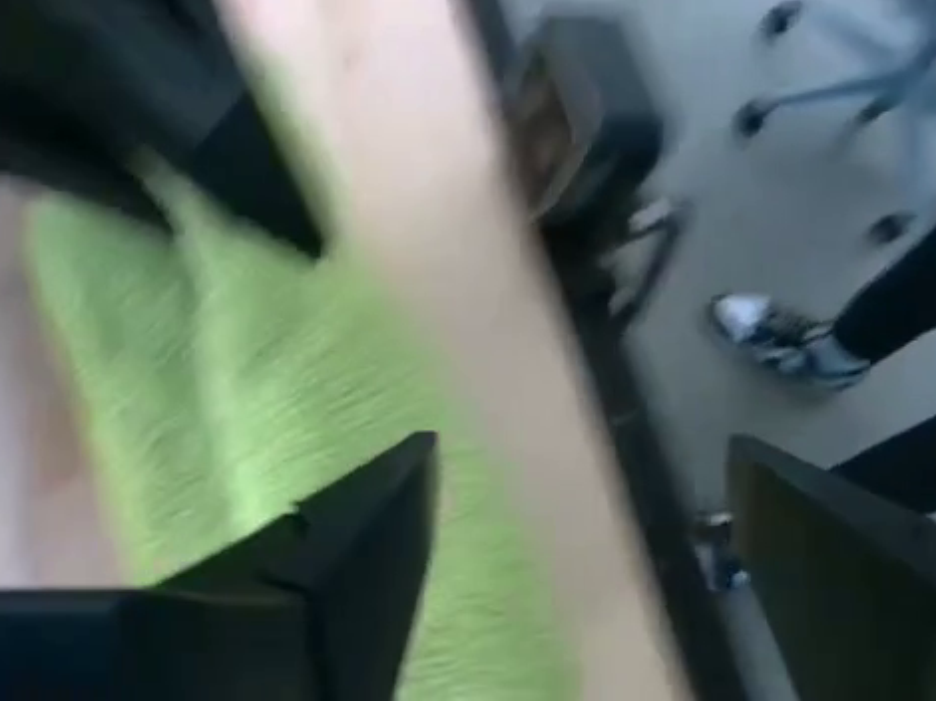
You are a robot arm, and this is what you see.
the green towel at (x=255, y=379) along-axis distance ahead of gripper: 6.2 centimeters
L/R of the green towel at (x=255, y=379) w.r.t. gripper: left
